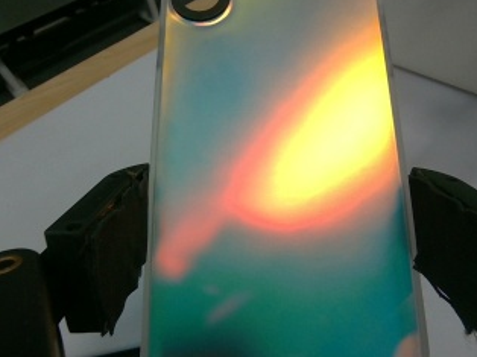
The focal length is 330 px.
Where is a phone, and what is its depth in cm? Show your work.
Position in the image: (281, 277)
Edge pixels: (152, 174), (403, 174)
Span in pixels = 403 - 152 = 251 px
Real span ≈ 6.8 cm
Depth = focal length × real span / span in pixels = 330 × 6.8 / 251 = 8.9 cm
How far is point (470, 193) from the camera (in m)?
0.08
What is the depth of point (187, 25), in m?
0.10
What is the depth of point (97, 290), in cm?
6.8
